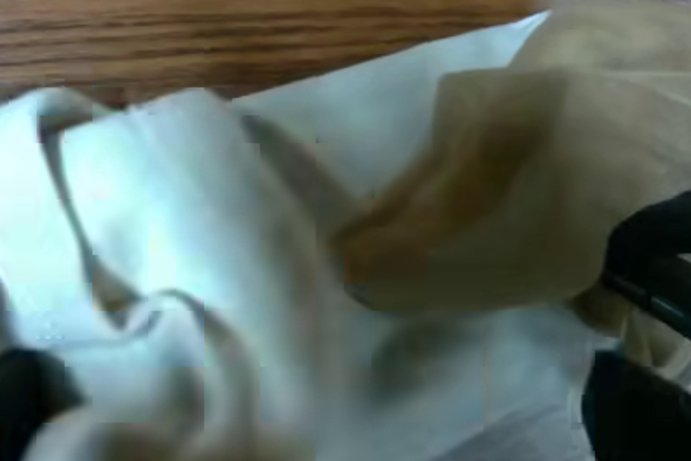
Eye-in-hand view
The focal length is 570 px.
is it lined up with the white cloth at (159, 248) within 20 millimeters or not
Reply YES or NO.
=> NO
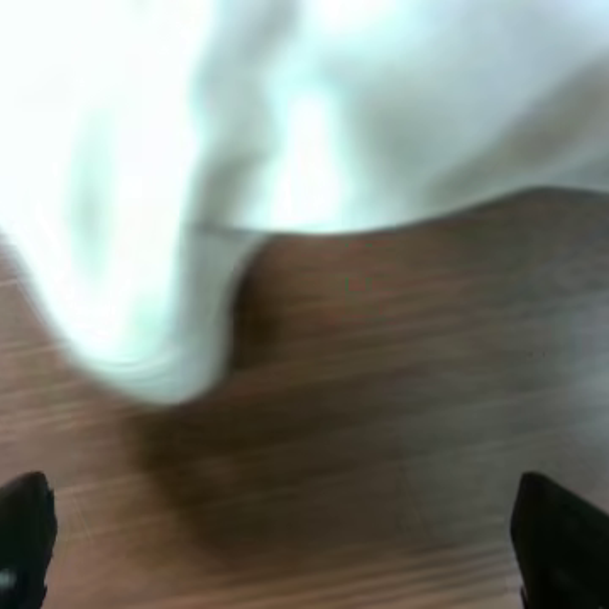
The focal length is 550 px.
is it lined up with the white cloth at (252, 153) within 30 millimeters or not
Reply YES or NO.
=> NO
